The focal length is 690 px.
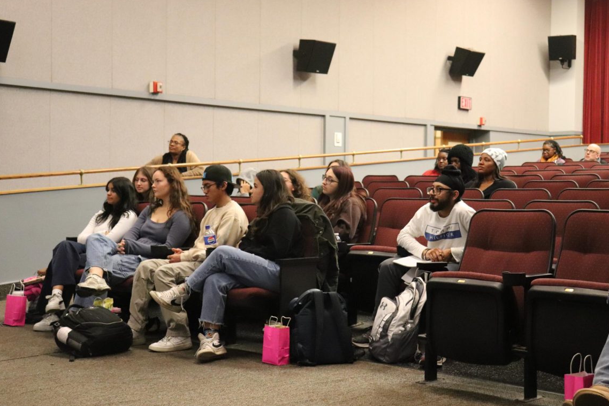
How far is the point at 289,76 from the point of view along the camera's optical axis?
1022cm

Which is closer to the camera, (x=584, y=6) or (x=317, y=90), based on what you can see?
(x=317, y=90)

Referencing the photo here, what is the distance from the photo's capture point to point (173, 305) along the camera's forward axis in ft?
12.6

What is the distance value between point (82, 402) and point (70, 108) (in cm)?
565

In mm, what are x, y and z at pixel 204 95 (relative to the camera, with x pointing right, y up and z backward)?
(-1327, 1423, -9174)

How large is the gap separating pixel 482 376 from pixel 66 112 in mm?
6034

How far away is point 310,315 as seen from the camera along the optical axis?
3.52m

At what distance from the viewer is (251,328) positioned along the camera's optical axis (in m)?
4.52

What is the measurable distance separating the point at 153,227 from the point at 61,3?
14.2 ft

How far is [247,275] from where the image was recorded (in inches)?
145

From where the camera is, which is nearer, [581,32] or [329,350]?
[329,350]

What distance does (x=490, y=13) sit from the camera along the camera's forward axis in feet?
45.4

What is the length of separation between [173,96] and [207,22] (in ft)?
3.81

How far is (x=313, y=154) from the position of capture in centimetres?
1015

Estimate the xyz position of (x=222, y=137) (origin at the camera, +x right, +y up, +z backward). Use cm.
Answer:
(-111, 88, -940)

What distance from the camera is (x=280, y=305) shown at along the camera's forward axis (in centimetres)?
364

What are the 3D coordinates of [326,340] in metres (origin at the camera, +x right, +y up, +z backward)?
(0.11, -0.69, -3.49)

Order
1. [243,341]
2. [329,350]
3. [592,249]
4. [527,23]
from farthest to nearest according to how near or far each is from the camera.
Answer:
[527,23], [243,341], [329,350], [592,249]

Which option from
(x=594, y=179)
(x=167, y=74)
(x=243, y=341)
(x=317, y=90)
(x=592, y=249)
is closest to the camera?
(x=592, y=249)

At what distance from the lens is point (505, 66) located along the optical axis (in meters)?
14.2

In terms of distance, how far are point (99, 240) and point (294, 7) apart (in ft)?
22.5

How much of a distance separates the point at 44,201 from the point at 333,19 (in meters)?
6.18

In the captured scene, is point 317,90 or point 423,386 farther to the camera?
point 317,90
